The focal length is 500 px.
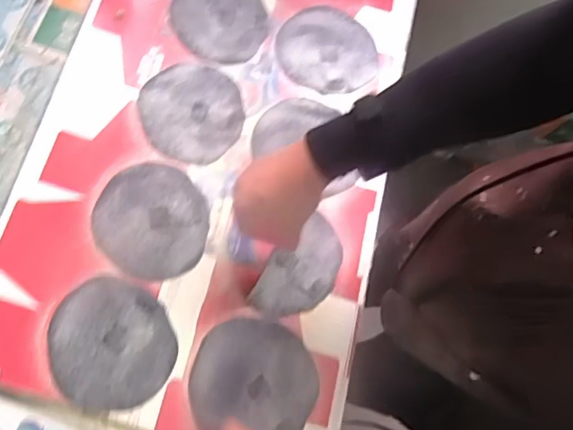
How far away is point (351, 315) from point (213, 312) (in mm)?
174

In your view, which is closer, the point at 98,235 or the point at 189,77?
the point at 98,235

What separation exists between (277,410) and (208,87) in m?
0.43

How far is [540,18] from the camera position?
449 millimetres

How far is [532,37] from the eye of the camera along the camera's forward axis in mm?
458

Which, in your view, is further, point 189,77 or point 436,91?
point 189,77

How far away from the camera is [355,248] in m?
0.69

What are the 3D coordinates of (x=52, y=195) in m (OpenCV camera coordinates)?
(-0.302, -0.025, 0.608)

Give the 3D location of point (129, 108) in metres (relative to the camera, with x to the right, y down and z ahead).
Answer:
(-0.217, -0.147, 0.659)

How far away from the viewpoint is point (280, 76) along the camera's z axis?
737 millimetres

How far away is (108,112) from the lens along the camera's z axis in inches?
25.74

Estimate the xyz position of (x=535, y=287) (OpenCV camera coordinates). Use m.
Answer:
(0.192, 0.054, 0.460)

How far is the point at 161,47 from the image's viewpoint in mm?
701

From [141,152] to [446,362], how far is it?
1.394ft

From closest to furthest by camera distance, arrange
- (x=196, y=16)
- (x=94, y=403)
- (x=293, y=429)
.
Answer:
(x=94, y=403)
(x=293, y=429)
(x=196, y=16)

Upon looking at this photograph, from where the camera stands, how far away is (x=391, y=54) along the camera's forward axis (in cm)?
79.9

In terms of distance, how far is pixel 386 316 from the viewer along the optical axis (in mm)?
708

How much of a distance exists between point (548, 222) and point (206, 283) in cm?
36.4

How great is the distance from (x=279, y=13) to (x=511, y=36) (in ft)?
1.27

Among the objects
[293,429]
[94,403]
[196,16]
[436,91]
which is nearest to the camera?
[436,91]

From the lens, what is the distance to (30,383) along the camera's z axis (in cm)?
55.6

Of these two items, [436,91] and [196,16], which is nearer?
[436,91]

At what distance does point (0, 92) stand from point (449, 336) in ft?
2.08
